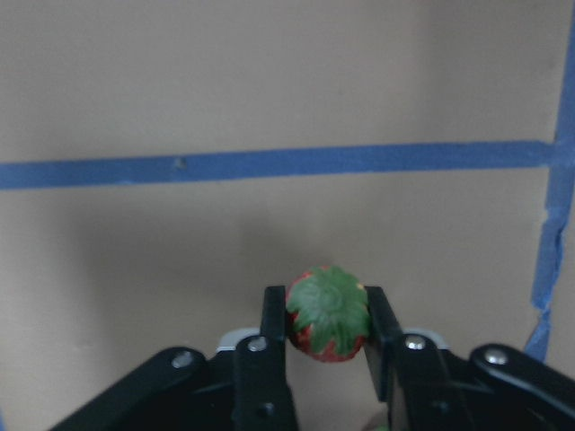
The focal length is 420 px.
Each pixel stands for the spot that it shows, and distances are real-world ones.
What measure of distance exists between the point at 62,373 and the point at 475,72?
20.5 cm

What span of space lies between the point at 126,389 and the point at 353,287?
3.02 inches

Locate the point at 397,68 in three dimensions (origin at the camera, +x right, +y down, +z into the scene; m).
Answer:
(0.035, -0.050, 0.144)

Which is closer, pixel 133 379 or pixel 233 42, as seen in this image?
pixel 133 379

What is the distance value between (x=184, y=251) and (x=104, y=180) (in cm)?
4.0

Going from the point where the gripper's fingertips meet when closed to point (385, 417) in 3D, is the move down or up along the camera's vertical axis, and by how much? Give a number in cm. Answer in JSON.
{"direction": "down", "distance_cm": 5.2}

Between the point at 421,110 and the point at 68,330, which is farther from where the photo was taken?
the point at 68,330

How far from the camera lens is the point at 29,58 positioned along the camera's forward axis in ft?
0.470

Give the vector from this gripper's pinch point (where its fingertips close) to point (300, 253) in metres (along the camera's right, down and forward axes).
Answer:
(-0.009, -0.023, 0.006)

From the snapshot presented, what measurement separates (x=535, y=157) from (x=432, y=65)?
0.052 meters

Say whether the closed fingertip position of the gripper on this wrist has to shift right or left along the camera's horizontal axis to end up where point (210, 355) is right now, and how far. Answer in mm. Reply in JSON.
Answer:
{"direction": "left", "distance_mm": 47}

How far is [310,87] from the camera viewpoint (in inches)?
5.76

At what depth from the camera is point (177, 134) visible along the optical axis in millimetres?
151

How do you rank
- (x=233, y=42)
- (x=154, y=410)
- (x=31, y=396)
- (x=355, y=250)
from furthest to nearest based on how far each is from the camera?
1. (x=31, y=396)
2. (x=355, y=250)
3. (x=233, y=42)
4. (x=154, y=410)

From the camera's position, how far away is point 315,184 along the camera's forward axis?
0.515 ft

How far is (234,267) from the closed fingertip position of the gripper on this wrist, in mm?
40

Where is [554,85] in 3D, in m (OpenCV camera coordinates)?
(0.091, -0.045, 0.146)

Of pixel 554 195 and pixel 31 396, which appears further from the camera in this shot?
pixel 31 396

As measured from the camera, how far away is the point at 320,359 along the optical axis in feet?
0.447

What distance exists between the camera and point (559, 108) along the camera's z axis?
14.9 centimetres

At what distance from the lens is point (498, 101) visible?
0.148 meters

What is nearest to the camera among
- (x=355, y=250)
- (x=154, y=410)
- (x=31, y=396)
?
(x=154, y=410)

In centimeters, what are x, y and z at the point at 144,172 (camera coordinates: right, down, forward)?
(-5.6, -1.5, 15.6)

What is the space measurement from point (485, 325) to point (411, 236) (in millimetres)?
53

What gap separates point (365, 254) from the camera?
0.543 feet

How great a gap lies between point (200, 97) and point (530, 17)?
4.51 inches

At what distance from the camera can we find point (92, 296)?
171 mm
